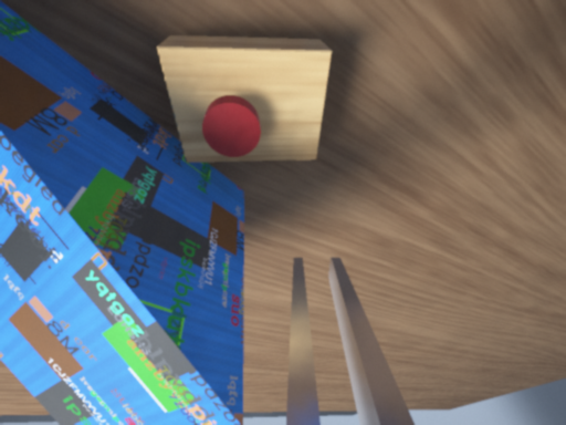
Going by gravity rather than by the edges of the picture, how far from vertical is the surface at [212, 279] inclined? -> 0 deg.
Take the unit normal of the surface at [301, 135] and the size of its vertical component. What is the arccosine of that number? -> 0 deg.
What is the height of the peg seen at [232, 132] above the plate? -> 0.8 cm.
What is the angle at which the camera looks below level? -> 46 deg.
